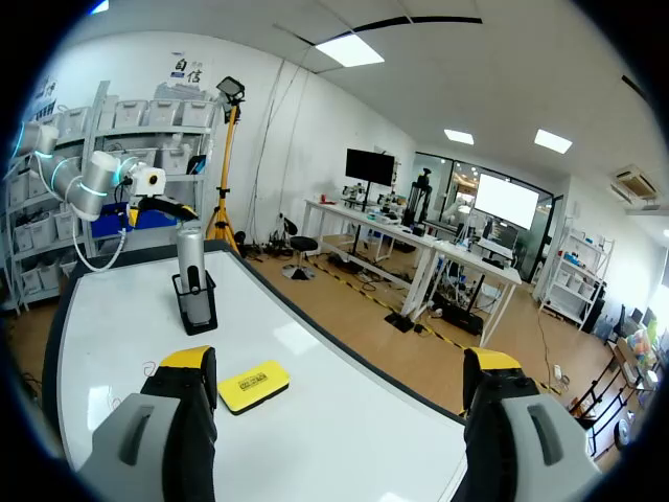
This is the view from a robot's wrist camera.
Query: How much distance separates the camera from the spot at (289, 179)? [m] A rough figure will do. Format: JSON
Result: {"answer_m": 2.85}
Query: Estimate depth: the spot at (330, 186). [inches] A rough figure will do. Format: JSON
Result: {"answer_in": 138}
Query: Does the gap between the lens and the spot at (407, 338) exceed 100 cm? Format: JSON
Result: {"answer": true}
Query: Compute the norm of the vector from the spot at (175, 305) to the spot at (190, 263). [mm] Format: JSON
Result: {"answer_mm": 186}
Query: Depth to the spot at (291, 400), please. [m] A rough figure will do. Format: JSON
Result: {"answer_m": 0.28}
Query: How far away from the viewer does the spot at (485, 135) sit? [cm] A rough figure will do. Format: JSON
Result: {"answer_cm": 305}
